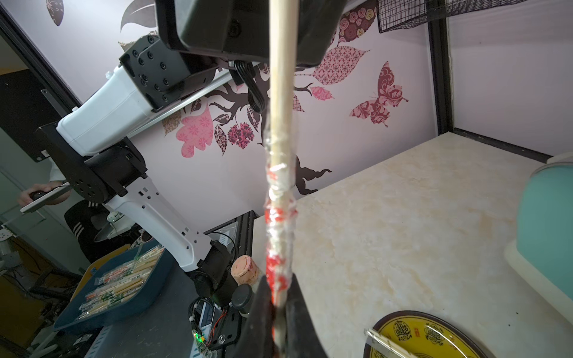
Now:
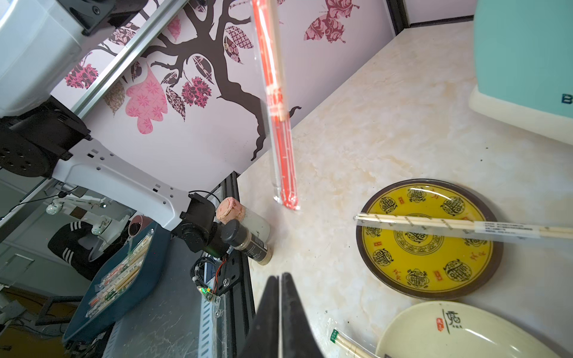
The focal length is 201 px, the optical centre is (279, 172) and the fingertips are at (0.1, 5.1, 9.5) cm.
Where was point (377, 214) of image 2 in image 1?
[389, 339]
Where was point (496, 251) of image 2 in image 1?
out of view
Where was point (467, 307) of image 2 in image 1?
out of view
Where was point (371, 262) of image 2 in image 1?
out of view
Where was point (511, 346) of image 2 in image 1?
out of view
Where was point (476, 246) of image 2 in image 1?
out of view
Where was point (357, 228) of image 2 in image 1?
[365, 345]
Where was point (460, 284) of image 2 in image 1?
out of view
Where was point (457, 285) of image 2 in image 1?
out of view
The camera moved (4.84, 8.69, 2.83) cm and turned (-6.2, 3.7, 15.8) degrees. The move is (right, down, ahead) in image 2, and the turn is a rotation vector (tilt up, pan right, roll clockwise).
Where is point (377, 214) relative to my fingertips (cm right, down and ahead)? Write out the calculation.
In image 1: (389, 339)
Lens distortion: small, but non-square pixels can throw off triangulation
Depth ≈ 30.8 cm
Right of the camera ≈ 15.0 cm
Down from the camera ≈ 6.0 cm
From the fingertips = (right, down, depth) − fingertips = (15.0, 6.0, 30.8) − (0.1, 5.1, 9.5) = (14.9, 0.9, 21.3) cm
Would closing now pinch that exact spot? no
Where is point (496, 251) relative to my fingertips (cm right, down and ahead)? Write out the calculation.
In image 1: out of view, so can't triangulate
Depth ≈ 20.3 cm
Right of the camera ≈ 22.0 cm
Down from the camera ≈ 7.6 cm
From the fingertips = (right, down, depth) − fingertips = (22.0, 7.6, 20.3) − (0.1, 5.1, 9.5) = (21.9, 2.5, 10.8) cm
Would closing now pinch that exact spot? no
